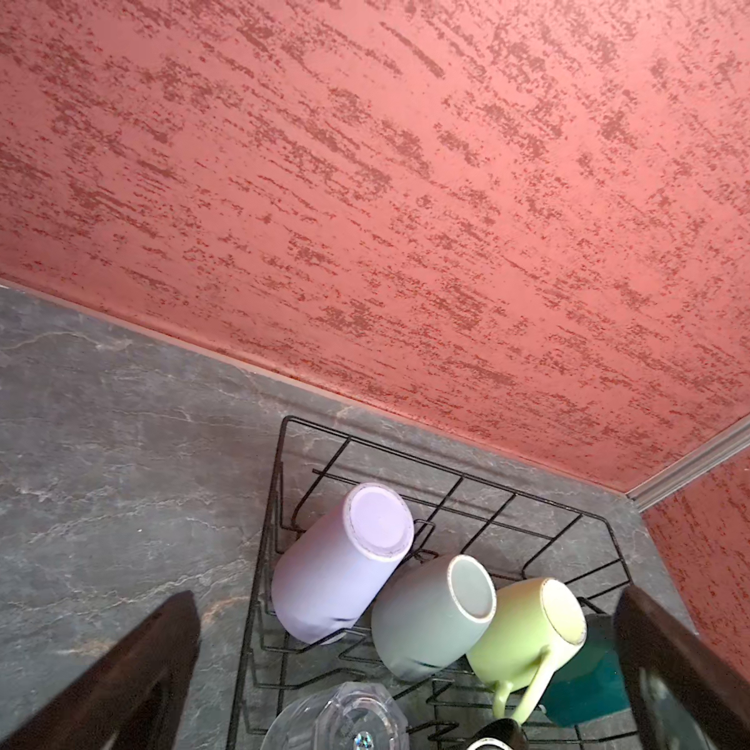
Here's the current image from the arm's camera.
Am I right that the lilac tumbler at [337, 566] is wider than 0.2 metres? Answer in JSON.
=> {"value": false}
how long is the lilac tumbler at [337, 566] actually, not in the image
Give it in m. Answer in JSON.
=> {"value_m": 0.144}
Work out which of the dark teal mug at [587, 691] and the dish rack at [529, 537] is closer to the camera. Answer in JSON.
=> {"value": "dark teal mug"}
In this picture, how far from the camera is the lilac tumbler at [337, 566], in m? Answer in JSON.
=> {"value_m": 0.315}
